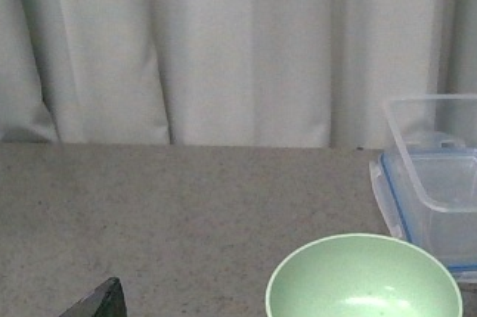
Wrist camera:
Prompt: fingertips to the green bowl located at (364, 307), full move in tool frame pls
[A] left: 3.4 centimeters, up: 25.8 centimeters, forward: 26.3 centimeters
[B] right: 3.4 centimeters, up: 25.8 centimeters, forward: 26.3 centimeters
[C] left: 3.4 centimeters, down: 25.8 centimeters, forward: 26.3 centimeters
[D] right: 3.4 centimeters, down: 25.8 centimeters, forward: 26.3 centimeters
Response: [D]

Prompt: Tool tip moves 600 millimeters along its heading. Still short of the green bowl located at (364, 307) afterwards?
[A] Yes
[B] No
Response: [B]

